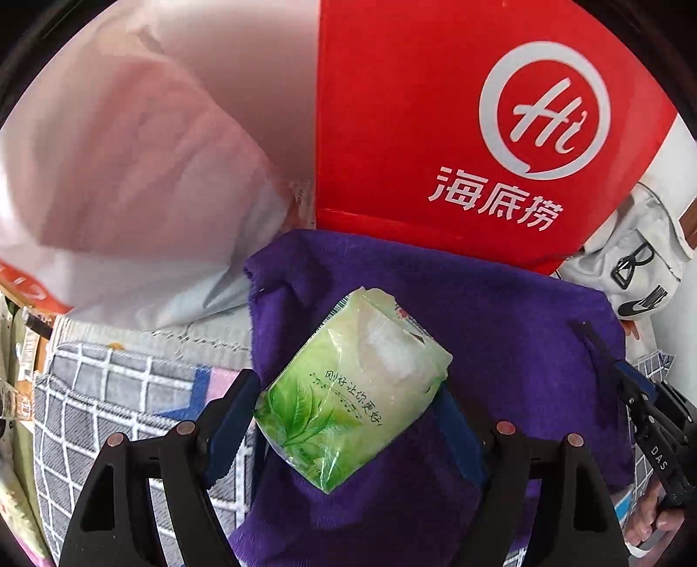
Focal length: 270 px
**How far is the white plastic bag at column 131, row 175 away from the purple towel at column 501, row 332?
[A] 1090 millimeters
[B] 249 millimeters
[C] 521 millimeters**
B

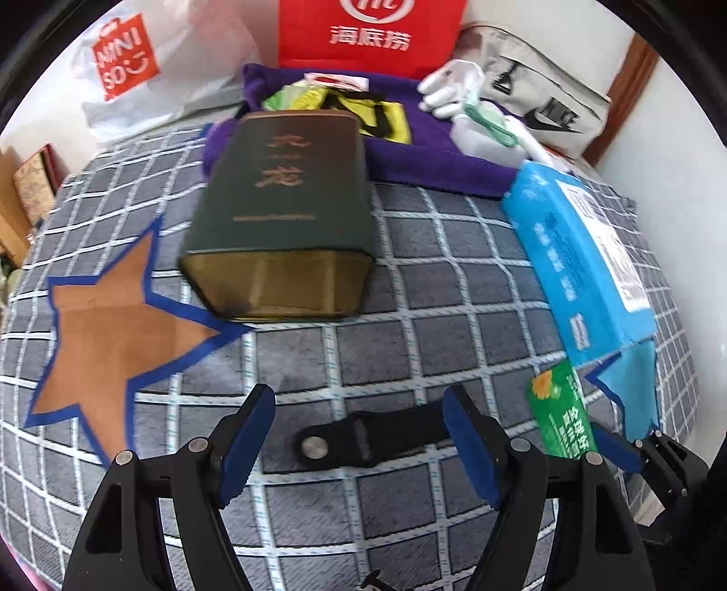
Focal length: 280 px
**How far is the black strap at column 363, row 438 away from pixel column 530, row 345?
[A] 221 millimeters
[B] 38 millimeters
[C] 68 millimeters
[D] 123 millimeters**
D

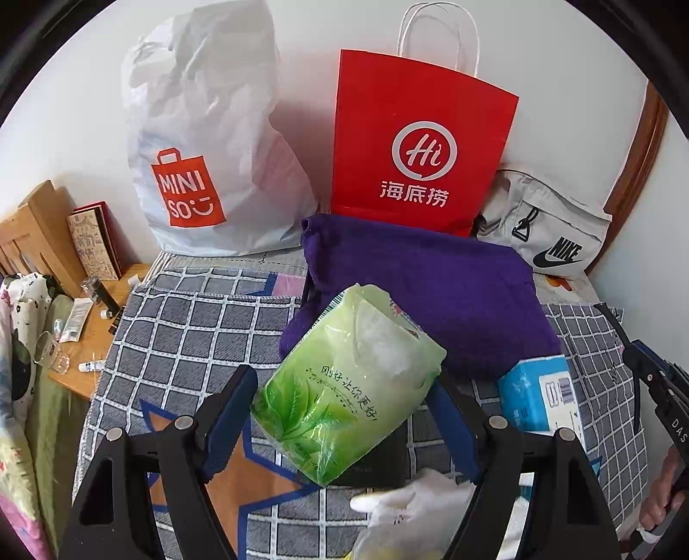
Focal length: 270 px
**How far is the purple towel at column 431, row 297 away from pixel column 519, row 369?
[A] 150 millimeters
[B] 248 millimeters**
A

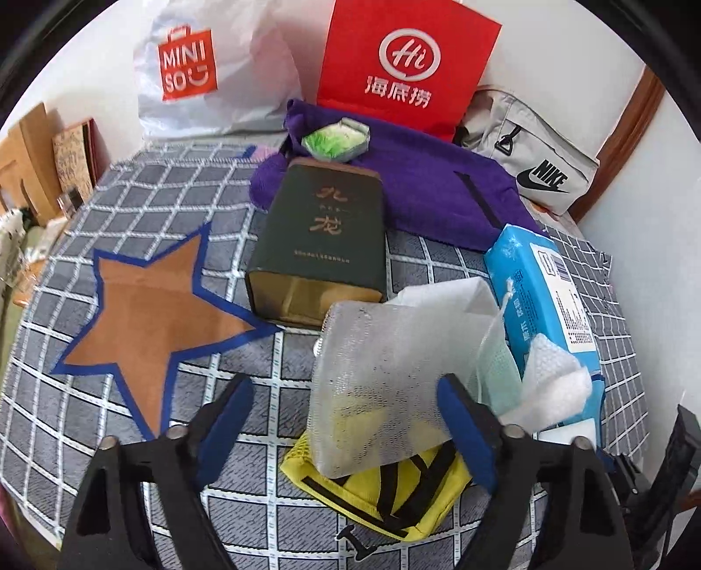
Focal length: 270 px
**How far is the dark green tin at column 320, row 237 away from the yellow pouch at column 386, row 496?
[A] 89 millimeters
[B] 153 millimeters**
B

